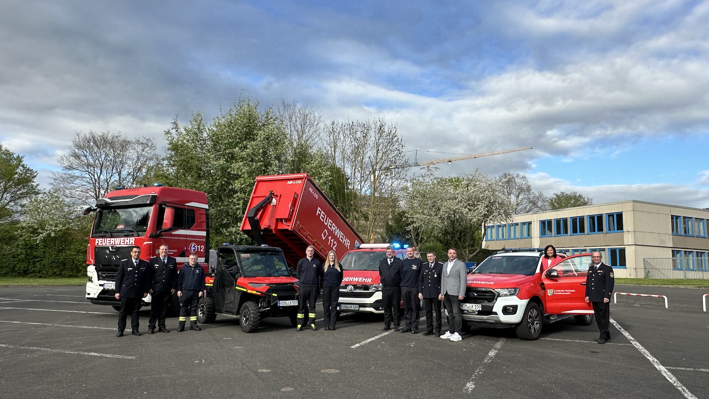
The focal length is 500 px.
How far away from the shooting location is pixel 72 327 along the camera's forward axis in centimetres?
1050

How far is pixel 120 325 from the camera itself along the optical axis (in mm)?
9352

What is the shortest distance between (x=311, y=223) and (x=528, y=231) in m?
43.3

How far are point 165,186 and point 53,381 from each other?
781 cm

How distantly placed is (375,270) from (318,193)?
4468mm

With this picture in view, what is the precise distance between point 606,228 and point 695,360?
40593 millimetres

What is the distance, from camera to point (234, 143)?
2641cm

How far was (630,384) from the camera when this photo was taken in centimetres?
628

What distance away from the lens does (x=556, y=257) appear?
10.9 metres

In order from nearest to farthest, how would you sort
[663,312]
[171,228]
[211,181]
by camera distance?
[171,228], [663,312], [211,181]

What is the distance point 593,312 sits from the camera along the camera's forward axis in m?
9.88

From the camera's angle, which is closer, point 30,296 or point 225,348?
point 225,348

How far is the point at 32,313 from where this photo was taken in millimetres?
12867

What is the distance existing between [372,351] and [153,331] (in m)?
4.74

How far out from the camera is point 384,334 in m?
10.1

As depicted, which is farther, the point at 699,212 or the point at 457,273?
the point at 699,212

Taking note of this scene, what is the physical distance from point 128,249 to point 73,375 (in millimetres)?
6176

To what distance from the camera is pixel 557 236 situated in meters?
50.1

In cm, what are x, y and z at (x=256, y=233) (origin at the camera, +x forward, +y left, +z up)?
(1520, 296, -103)

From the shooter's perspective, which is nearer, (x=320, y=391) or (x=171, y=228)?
(x=320, y=391)

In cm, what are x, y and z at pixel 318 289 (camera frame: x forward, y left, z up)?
(1087, 78, -195)

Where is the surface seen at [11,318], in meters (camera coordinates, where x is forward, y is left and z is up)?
(11.90, 8.15, -2.82)

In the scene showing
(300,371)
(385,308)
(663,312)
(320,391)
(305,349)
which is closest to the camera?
(320,391)
